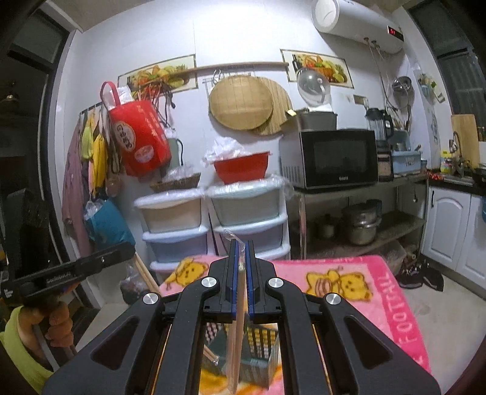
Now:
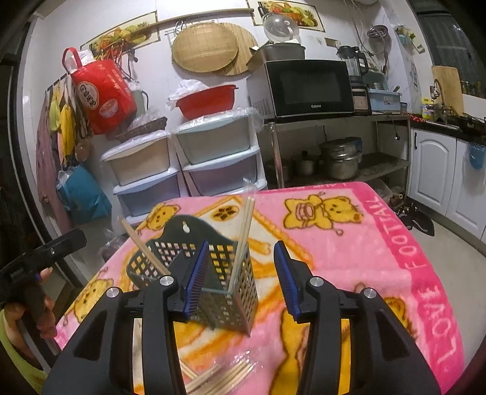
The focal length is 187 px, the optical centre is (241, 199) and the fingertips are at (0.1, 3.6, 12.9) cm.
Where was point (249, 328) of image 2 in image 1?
[269, 383]
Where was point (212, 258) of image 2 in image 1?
[248, 334]
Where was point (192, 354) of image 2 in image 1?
out of view
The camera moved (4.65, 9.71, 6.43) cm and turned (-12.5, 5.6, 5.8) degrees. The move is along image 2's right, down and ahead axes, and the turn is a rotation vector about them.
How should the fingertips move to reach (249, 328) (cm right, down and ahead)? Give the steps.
In image 1: (269, 383)
Lens distortion: too large to triangulate
Depth by eye ~ 21.2 cm
Right of the camera ~ 1.1 cm
Down from the camera ~ 17.6 cm
Offset = (right, down, depth) - fingertips = (1.1, 17.6, 21.2) - (0.1, 3.6, 12.9) = (1.0, 14.0, 8.3) cm
Would the fingertips close on that exact spot? no
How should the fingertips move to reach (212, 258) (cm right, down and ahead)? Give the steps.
In image 1: (248, 334)
Lens distortion: too large to triangulate
Depth by eye ~ 25.7 cm
Right of the camera ~ -4.1 cm
Down from the camera ~ 8.4 cm
Offset = (right, down, depth) - fingertips = (-4.1, 8.4, 25.7) - (0.1, 3.6, 12.9) = (-4.2, 4.8, 12.8) cm
Would the fingertips close on that exact spot? no
